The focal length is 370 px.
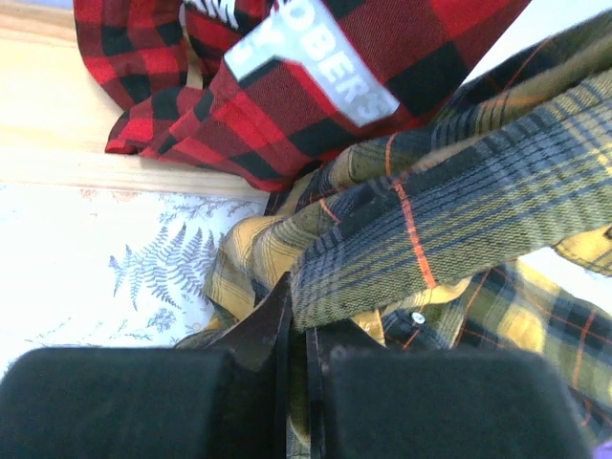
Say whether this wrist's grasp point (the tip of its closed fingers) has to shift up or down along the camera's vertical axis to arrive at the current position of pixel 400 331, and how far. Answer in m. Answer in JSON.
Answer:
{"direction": "down", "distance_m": 0.068}

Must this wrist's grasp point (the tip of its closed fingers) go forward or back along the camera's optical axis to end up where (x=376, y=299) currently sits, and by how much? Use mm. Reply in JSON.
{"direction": "back", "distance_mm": 59}

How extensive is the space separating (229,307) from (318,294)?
24.2cm

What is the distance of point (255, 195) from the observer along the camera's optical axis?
456 mm

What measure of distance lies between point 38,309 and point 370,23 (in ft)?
1.303

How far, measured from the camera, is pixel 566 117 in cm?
7.7

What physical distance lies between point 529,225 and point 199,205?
41.4 centimetres

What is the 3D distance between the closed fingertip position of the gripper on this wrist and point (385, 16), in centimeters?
11.5

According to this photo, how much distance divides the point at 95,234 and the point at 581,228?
443 mm

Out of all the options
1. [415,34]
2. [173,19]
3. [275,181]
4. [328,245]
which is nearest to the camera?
[328,245]

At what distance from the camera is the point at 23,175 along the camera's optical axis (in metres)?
0.400

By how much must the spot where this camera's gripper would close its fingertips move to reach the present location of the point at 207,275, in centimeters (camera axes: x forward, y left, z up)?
(23.2, 10.0, -2.4)

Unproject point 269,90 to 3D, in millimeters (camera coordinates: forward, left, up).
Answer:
(204, 22, 80)

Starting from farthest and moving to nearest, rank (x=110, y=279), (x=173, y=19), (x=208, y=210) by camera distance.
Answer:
1. (x=173, y=19)
2. (x=208, y=210)
3. (x=110, y=279)

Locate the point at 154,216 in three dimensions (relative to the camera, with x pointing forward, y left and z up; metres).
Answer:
(0.430, 0.179, 0.021)

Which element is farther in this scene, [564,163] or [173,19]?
[173,19]

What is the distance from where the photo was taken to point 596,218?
0.234ft

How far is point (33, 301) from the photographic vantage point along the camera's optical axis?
368 millimetres

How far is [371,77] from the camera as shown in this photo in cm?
18.2

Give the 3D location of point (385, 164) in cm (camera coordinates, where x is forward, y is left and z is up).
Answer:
(17.2, -3.6, 3.2)

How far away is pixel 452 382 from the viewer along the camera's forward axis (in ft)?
0.107

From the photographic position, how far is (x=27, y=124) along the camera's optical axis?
1.458ft

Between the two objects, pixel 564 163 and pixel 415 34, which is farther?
pixel 415 34

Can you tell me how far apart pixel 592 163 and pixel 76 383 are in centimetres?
8.9

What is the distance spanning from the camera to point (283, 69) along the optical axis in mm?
189

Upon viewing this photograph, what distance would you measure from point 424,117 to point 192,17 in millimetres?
311

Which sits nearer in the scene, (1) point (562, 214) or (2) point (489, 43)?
(1) point (562, 214)
